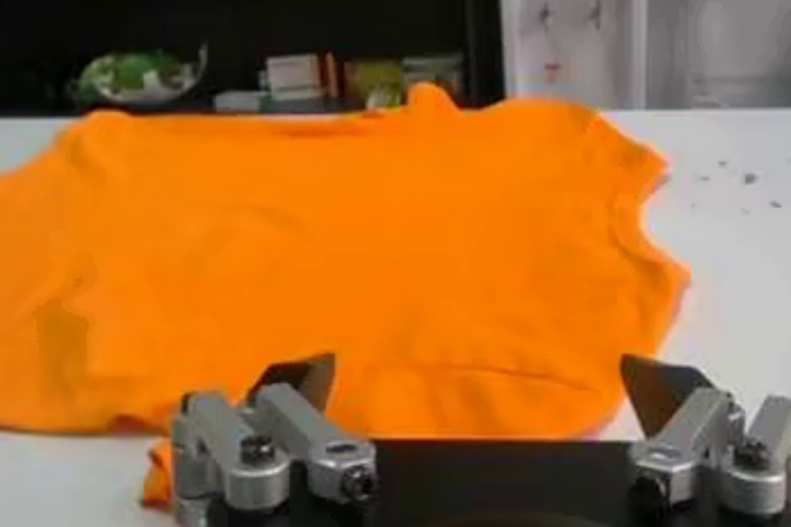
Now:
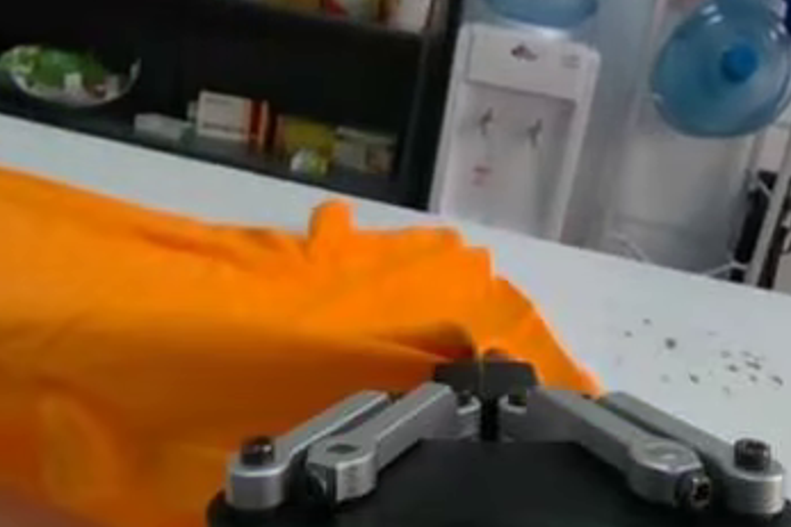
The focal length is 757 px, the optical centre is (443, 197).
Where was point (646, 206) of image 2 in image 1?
[727, 62]
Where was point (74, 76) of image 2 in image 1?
[150, 74]
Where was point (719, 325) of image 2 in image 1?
out of view
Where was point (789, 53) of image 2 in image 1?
out of view
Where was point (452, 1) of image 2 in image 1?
out of view
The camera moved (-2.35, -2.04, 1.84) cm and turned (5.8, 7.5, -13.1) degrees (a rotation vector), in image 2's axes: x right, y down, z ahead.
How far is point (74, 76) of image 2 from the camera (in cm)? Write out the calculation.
In image 1: (150, 74)
Lens distortion: small
With the camera's turn undone = (150, 74) rotated by (-5.8, -7.5, 13.1) degrees = (65, 69)
Shift in x = 65 − 74 = -9 px, too small to triangulate
Depth by eye ≈ 182.9 cm
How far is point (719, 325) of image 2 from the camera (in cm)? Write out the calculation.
In image 1: out of view, so can't triangulate
Depth by eye ≈ 56.2 cm
